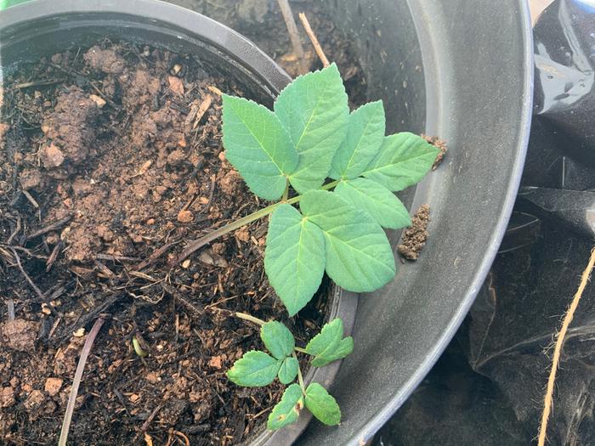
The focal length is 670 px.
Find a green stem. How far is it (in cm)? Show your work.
Position in the image: (239, 224)
Opposite edges: (171, 263), (339, 180)
Apparent size = √((339 - 171)² + (263 - 180)²) = 187 px
Physical size ≈ 9.4 cm
Depth = focal length · physical size / apparent size = 670 · 9.4 / 187 = 33.7 cm
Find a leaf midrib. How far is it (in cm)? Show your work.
Position in the image: (258, 139)
Opposite edges: (232, 104), (283, 173)
Apparent size = √((283 - 232)² + (173 - 104)²) = 86 px
Physical size ≈ 3.7 cm
Depth = focal length · physical size / apparent size = 670 · 3.7 / 86 = 28.8 cm
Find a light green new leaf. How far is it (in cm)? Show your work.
Position in the image: (314, 123)
Opposite edges: (308, 189), (320, 70)
Apparent size = √((320 - 308)² + (189 - 70)²) = 120 px
Physical size ≈ 5.3 cm
Depth = focal length · physical size / apparent size = 670 · 5.3 / 120 = 29.6 cm
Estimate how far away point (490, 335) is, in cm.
42.0
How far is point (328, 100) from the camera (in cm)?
29.6
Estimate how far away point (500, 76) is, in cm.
31.4
